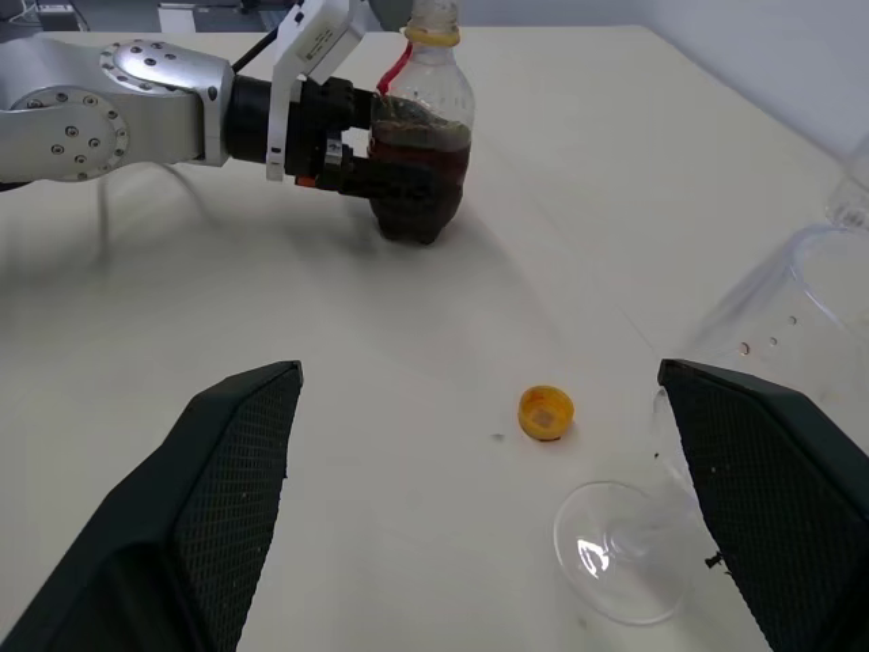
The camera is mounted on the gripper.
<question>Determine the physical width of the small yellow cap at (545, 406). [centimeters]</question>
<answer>Close to 3.0cm.</answer>
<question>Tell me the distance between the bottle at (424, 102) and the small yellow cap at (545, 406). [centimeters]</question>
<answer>I get 19.2cm.</answer>
